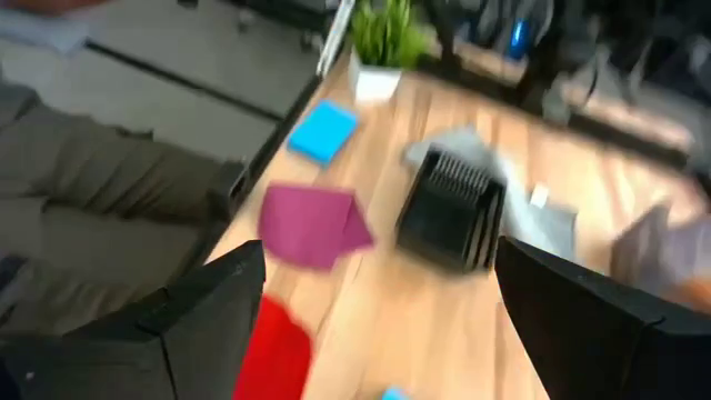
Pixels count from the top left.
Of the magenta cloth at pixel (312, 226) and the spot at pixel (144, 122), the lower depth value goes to the magenta cloth at pixel (312, 226).
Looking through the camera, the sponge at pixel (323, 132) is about 510 mm away.
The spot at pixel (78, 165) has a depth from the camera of 610 mm.
